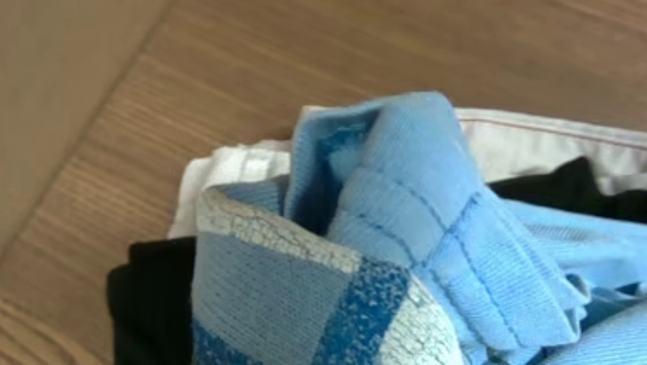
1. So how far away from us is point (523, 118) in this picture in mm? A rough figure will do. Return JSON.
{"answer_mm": 275}
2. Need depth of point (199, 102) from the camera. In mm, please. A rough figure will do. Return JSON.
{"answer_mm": 364}
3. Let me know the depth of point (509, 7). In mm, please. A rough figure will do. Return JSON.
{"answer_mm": 379}
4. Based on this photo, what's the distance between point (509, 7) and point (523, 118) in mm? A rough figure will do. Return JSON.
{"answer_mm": 134}
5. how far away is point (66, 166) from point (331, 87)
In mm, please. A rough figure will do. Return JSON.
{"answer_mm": 177}
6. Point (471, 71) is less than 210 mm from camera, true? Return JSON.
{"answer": false}
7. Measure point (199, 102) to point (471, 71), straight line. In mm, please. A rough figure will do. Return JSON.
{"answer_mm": 173}
